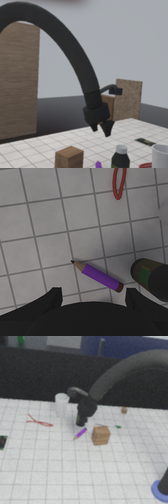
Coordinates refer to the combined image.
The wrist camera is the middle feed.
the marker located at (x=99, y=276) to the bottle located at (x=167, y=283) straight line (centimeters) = 10.5
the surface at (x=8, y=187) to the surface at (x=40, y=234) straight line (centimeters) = 9.0
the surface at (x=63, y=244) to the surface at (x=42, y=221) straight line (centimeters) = 5.3
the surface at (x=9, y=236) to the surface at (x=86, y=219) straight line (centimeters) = 13.5
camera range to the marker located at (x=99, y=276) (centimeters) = 21.6
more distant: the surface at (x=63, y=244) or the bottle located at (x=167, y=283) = surface at (x=63, y=244)
